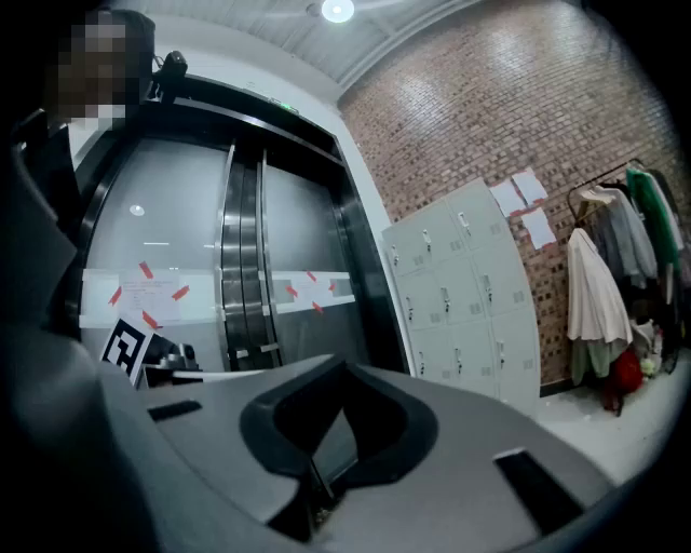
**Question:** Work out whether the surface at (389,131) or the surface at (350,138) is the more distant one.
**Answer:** The surface at (350,138)

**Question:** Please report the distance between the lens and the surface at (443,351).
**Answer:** 1.03 m

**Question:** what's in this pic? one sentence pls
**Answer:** A wide-angle wrist or gripper camera view of a room with frosted glass doors, a bank of grey lockers, a brick wall and a clothes rack.

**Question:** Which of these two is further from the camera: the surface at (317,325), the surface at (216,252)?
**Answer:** The surface at (317,325)

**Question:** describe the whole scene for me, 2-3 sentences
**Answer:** A fisheye view of an indoor space with frosted glass double doors on the left, with papers fixed to them by red tape. To the right are pale grey lockers against a brick wall with more taped papers, then a rack of hanging clothes with some items piled beneath it. Dark gripper parts fill the bottom of the frame, and a patch at the top left is pixelated.

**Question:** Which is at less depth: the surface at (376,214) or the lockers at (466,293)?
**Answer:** The lockers at (466,293)

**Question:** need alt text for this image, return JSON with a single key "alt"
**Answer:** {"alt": "Fisheye view over a dark gripper of frosted glass doors, grey lockers, a brick wall and a rack of clothes"}

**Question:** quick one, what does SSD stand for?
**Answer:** Solid-state drive

